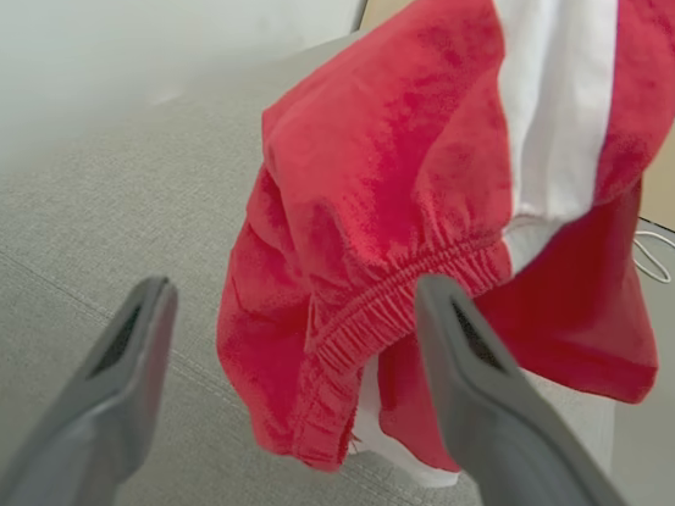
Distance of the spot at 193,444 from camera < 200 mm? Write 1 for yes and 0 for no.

0

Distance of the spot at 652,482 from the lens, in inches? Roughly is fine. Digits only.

36

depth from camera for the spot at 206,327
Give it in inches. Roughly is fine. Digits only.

16

